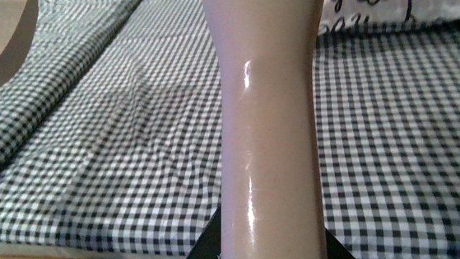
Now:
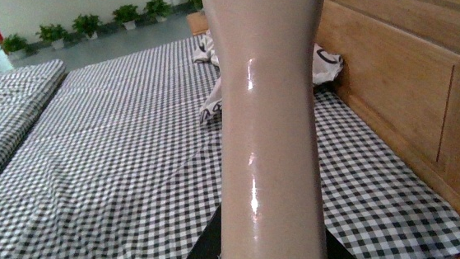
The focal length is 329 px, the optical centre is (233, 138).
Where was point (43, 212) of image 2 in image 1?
[122, 112]
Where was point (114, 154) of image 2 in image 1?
[196, 67]
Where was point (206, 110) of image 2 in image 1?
hidden
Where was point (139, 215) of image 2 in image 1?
[212, 134]
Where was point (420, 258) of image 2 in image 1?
out of view
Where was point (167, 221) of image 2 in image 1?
hidden
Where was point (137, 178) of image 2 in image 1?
[216, 96]
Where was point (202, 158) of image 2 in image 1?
hidden
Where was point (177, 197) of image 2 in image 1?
hidden
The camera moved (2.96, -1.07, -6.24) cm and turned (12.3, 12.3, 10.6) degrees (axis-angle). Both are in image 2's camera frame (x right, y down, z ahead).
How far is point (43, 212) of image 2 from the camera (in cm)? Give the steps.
Same point in image 1: (122, 112)
Lens distortion: small
Without the rotation = (122, 112) rotated by (-12.3, -12.3, -10.6) degrees = (37, 214)
Parallax in x = 37 - 43 = -6 px, too small to triangulate
Estimated depth ≈ 75.0 cm
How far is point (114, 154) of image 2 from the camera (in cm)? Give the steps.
Same point in image 1: (196, 67)
Lens distortion: small
Without the rotation = (196, 67) rotated by (-12.3, -12.3, -10.6) degrees = (117, 152)
Parallax in x = 117 - 114 = 3 px, too small to triangulate
Estimated depth ≈ 89.1 cm
